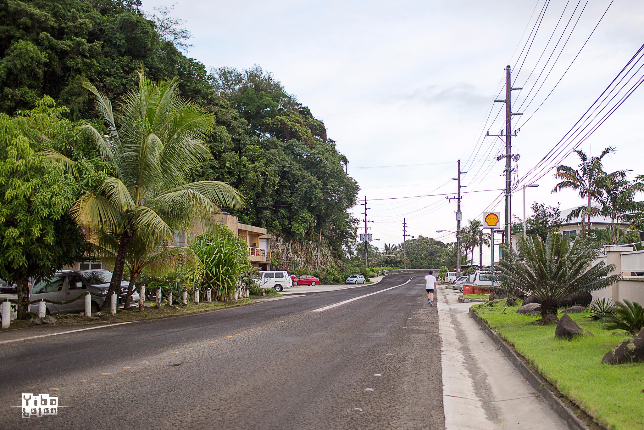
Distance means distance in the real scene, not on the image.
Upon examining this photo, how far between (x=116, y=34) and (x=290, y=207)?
2446cm

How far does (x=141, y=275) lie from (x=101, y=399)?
585 inches

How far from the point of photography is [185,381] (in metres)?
6.53

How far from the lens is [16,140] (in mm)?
11680

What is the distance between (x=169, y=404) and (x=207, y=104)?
43.1 metres

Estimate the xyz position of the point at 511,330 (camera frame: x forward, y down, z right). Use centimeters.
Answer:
(1133, 284, 467)

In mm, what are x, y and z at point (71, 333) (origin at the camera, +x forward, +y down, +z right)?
(11195, 2896, -6119)

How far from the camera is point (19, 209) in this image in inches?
466

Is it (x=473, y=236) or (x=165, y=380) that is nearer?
(x=165, y=380)

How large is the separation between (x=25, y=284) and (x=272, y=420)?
11695 mm

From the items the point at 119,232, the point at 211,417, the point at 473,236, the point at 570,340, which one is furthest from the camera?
the point at 473,236

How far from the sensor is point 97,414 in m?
5.07

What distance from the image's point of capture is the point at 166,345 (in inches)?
370

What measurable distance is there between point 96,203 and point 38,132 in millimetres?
2618

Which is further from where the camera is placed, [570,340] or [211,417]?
[570,340]

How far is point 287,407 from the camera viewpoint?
5.49 metres

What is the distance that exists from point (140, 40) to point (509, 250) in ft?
108

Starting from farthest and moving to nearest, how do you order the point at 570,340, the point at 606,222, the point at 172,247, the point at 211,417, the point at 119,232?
the point at 606,222 > the point at 172,247 > the point at 119,232 > the point at 570,340 > the point at 211,417

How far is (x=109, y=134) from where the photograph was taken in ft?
50.6

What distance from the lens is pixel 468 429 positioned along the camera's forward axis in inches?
199

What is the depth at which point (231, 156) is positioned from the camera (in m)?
43.1

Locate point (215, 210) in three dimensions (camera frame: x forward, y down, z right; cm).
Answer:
(1562, -16, -361)

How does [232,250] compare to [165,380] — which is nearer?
[165,380]
